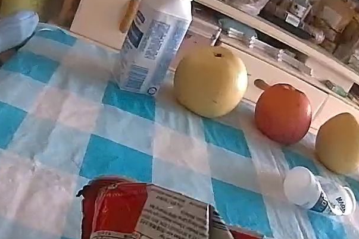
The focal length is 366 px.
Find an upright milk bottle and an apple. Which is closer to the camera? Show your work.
Upright milk bottle: at (155, 36), depth ≈ 35.0 cm
Apple: at (283, 115), depth ≈ 41.5 cm
Depths: 35.0 < 41.5
Closer to the camera: upright milk bottle
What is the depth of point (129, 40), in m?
0.37
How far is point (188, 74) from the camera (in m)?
0.39
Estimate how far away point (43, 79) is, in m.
0.34
